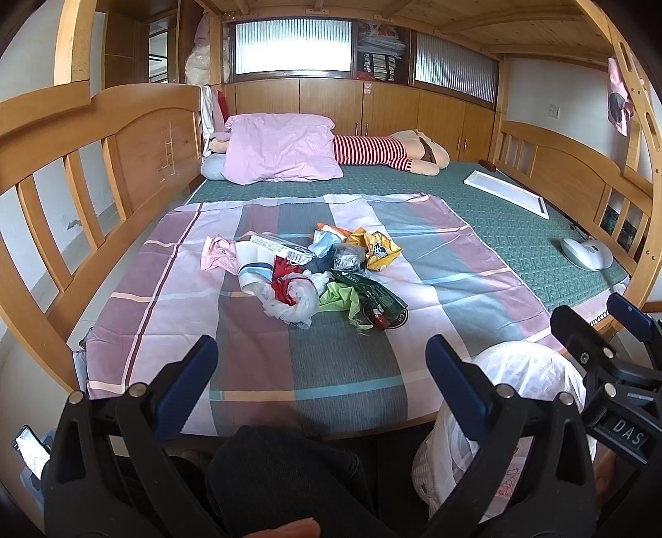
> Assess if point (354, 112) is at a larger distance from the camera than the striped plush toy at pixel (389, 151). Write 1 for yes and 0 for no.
1
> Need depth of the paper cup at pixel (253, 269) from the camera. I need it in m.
Approx. 0.428 metres.
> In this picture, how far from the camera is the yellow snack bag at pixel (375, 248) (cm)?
Approx. 49.7 centimetres.
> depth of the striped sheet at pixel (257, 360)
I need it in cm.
Approx. 34.2 centimetres.
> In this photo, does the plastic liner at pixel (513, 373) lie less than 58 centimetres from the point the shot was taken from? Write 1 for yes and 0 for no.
1
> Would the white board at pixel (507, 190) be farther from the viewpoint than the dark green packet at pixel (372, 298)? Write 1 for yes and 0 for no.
1
